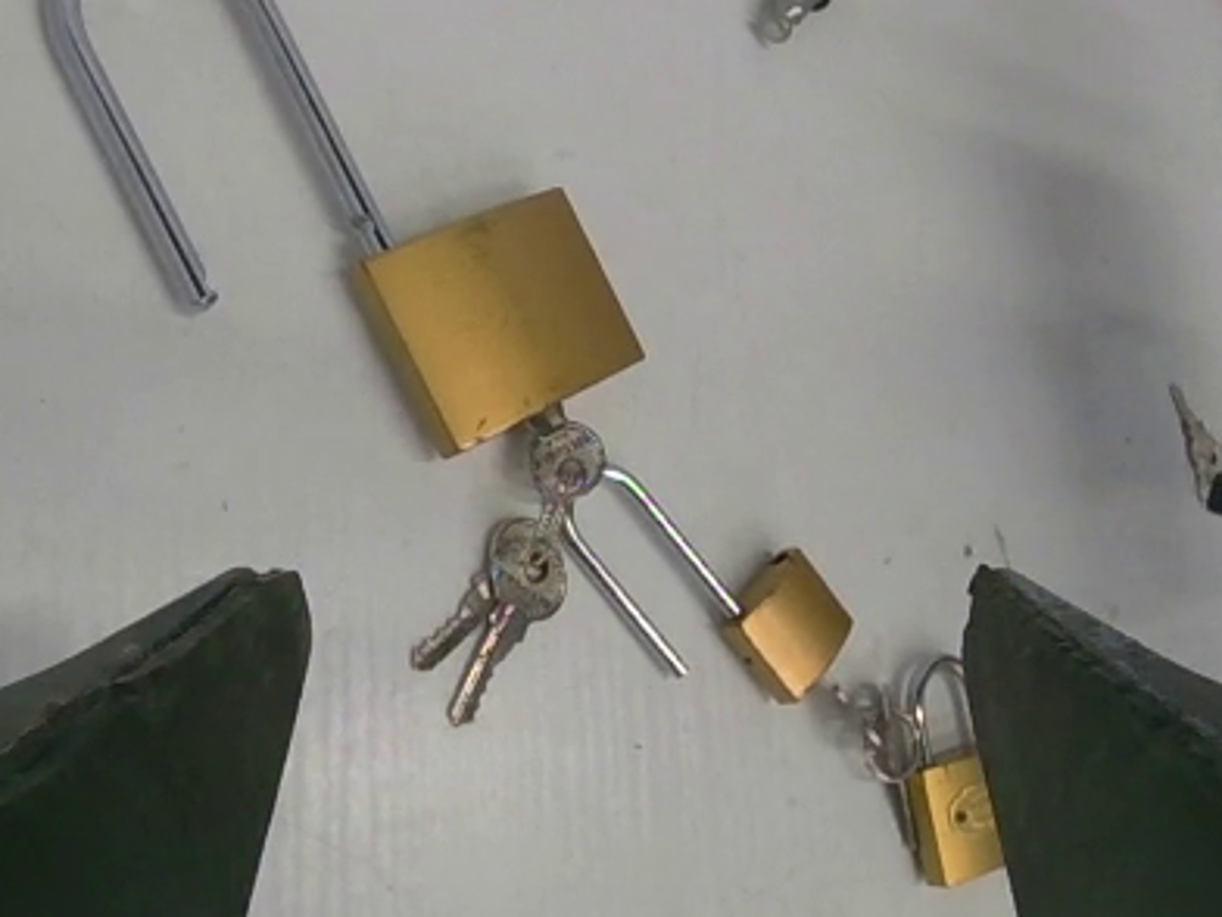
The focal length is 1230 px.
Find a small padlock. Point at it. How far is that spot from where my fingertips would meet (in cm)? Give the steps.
Where the fingertips would meet: at (628, 597), depth: about 14.9 cm
Small padlock: at (955, 840), depth: about 32.1 cm
Ahead = object depth - fingertip depth = 32.1 - 14.9 = 17.2 cm
Right of the fingertips: about 8.6 cm
Down from the fingertips: about 8.5 cm
Distance = sqrt(ahead^2 + right^2 + down^2) = sqrt(17.2^2 + 8.6^2 + 8.5^2) = 21.0 cm
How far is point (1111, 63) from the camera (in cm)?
46.8
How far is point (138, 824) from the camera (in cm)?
10.3
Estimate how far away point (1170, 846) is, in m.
0.091
